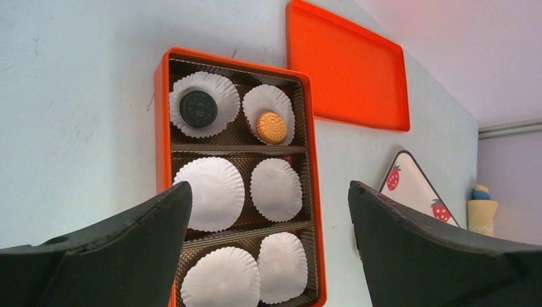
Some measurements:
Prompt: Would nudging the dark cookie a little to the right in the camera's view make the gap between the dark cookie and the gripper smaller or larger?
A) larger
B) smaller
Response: B

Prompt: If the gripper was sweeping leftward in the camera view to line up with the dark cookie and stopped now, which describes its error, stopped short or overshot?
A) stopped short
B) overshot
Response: A

